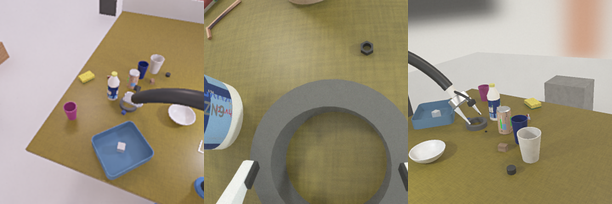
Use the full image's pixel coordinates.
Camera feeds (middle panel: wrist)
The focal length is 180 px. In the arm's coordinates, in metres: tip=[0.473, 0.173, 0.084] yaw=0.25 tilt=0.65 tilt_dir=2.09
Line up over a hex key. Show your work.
Hex key: at (220, 18)
Going straight down, the gripper lands at: (340, 158)
Error right in the image: about -0.149 m
Error up in the image: about 0.153 m
Image right, in the arm's axes = (cos(yaw), sin(yaw)) = (cos(0.25), sin(0.25)) = (0.969, 0.247)
Image up, in the arm's axes = (-sin(yaw), cos(yaw)) = (-0.247, 0.969)
Move = error right * image right + error up * image up = -0.149 * (0.969, 0.247) + 0.153 * (-0.247, 0.969) = (-0.182, 0.111) m
New position = tip + move = (0.473, 0.173) + (-0.182, 0.111) = (0.291, 0.284) m
Distance to move = sqrt((-0.182)^2 + 0.111^2) = 0.213 m
Lined up before the move (within 0.02 m)? 0.213 >= 0.02, so no
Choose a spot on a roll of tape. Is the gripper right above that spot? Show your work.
Roll of tape: at (317, 103)
Going straight down, the gripper lands at: (340, 158)
Error right in the image: about -0.010 m
Error up in the image: about 0.036 m
Image right, in the arm's axes = (cos(yaw), sin(yaw)) = (cos(0.25), sin(0.25)) = (0.969, 0.247)
Image up, in the arm's axes = (-sin(yaw), cos(yaw)) = (-0.247, 0.969)
Move = error right * image right + error up * image up = -0.010 * (0.969, 0.247) + 0.036 * (-0.247, 0.969) = (-0.019, 0.032) m
New position = tip + move = (0.473, 0.173) + (-0.019, 0.032) = (0.454, 0.205) m
Distance to move = sqrt((-0.019)^2 + 0.032^2) = 0.037 m
Lined up (within 0.02 m)? 0.037 >= 0.02, so no
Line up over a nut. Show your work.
Nut: at (366, 44)
Going straight down, the gripper lands at: (340, 158)
Error right in the image: about 0.021 m
Error up in the image: about 0.086 m
Image right, in the arm's axes = (cos(yaw), sin(yaw)) = (cos(0.25), sin(0.25)) = (0.969, 0.247)
Image up, in the arm's axes = (-sin(yaw), cos(yaw)) = (-0.247, 0.969)
Move = error right * image right + error up * image up = 0.021 * (0.969, 0.247) + 0.086 * (-0.247, 0.969) = (-0.001, 0.089) m
New position = tip + move = (0.473, 0.173) + (-0.001, 0.089) = (0.472, 0.262) m
Distance to move = sqrt((-0.001)^2 + 0.089^2) = 0.089 m
Lined up before the move (within 0.02 m)? 0.089 >= 0.02, so no
